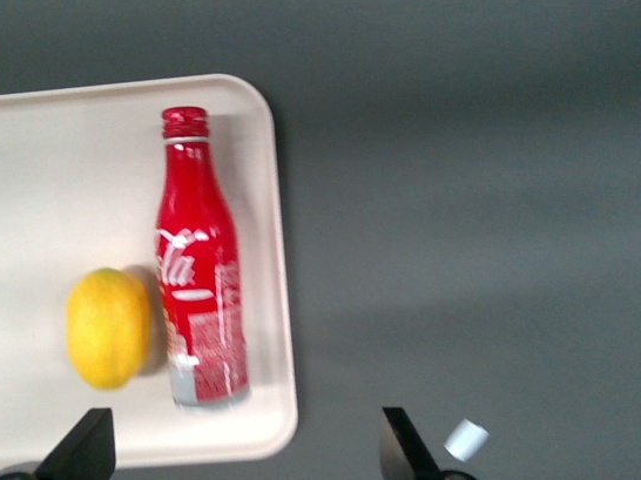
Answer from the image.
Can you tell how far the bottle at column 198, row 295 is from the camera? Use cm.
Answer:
27.3 centimeters
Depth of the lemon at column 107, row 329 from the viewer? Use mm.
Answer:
273 millimeters
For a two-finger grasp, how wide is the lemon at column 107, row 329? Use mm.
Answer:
51 millimeters
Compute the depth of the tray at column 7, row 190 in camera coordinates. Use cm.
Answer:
31.1 centimeters
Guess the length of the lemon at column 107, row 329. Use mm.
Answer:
78 millimeters
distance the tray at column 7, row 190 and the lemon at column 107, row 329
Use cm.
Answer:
12.8 centimeters
